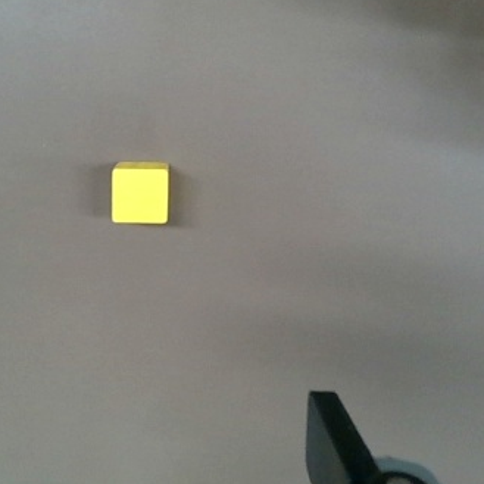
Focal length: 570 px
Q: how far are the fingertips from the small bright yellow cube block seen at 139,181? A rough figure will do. ~35 centimeters
